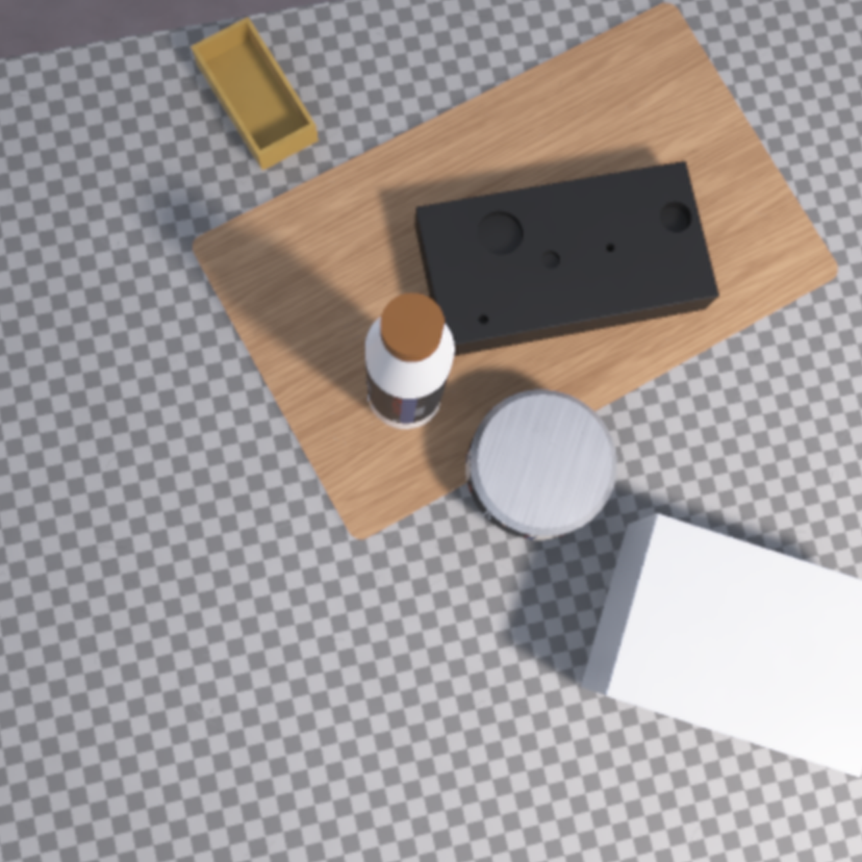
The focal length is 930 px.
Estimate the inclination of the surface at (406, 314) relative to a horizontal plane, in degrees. about 0 deg
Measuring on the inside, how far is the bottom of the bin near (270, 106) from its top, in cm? about 1.6 cm
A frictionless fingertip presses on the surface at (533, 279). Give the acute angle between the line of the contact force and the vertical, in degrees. about 0 deg
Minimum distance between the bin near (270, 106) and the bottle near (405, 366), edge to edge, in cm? about 14.4 cm
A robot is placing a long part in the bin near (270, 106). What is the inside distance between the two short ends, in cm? about 7.6 cm
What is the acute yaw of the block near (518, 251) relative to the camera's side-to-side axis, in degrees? about 12 deg
